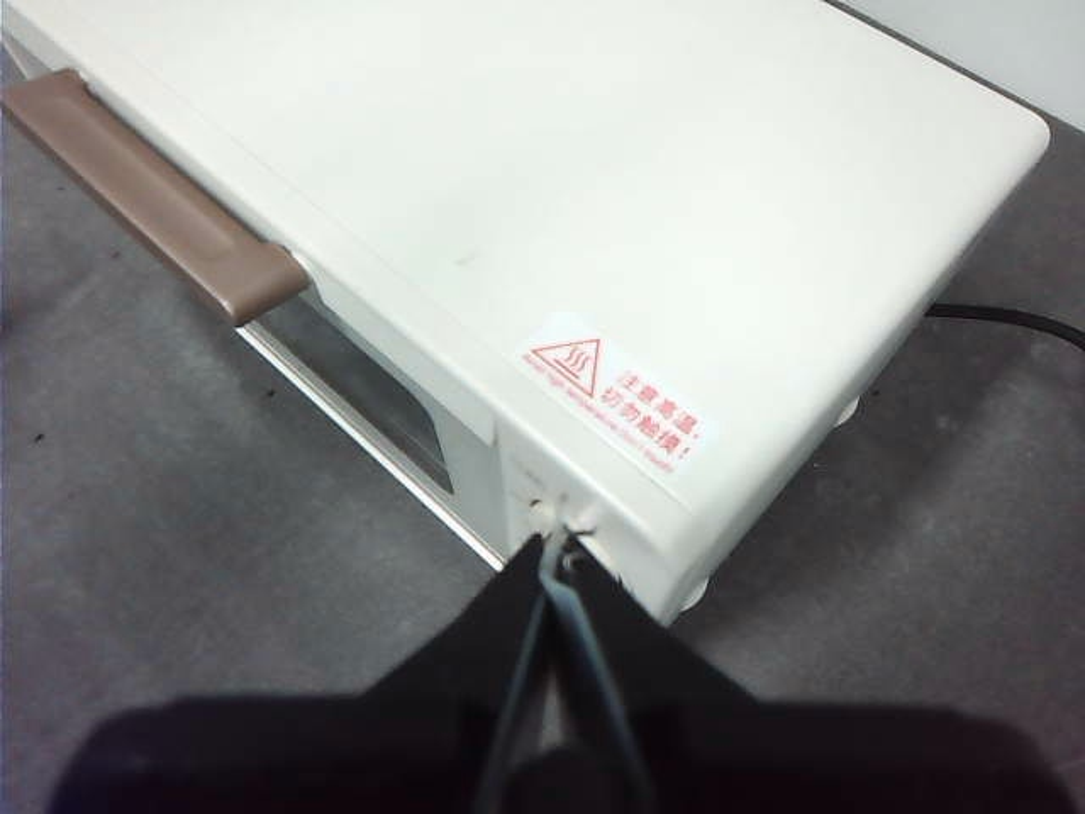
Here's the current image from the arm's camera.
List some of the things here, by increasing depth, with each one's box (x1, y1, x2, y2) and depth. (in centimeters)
white toaster oven: [3, 0, 1048, 619]; 21.1 cm
black power cord: [926, 304, 1085, 351]; 45.8 cm

